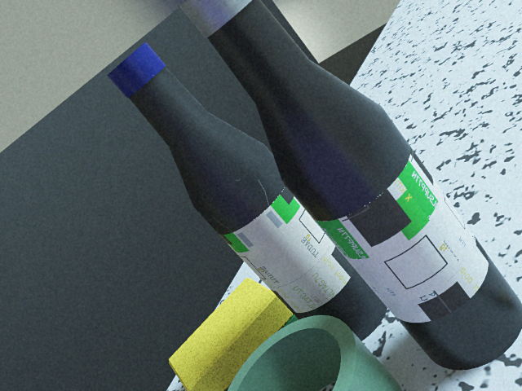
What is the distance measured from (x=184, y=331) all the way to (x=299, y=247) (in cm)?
53.9

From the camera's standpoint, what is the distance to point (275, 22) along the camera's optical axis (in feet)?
0.763

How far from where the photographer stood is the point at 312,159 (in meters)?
0.236

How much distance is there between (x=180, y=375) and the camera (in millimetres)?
415

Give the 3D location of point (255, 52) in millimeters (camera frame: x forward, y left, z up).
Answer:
(228, 2, 61)

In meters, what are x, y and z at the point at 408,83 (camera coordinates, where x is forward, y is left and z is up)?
(0.663, -0.183, 0.139)

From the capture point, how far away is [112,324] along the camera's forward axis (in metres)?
0.743

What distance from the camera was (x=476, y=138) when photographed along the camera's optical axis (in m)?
0.456

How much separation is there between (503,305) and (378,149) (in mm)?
112

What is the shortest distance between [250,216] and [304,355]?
9.6 cm

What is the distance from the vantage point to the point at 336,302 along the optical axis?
344mm

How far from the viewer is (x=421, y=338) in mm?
285

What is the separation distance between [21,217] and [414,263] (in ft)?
1.937

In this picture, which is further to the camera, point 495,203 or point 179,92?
point 495,203

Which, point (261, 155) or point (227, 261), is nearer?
point (261, 155)

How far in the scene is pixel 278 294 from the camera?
13.87 inches

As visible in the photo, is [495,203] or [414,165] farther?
[495,203]
